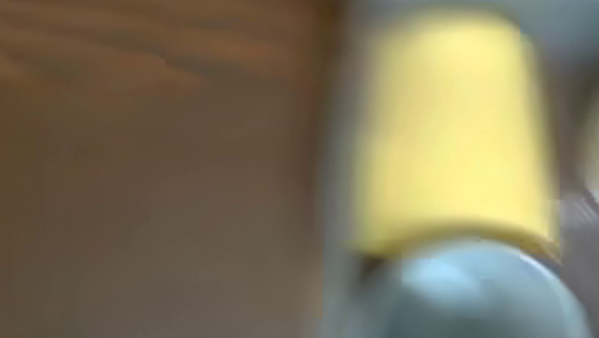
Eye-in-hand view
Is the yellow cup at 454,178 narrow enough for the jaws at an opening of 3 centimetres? no
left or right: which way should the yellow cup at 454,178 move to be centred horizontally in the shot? left
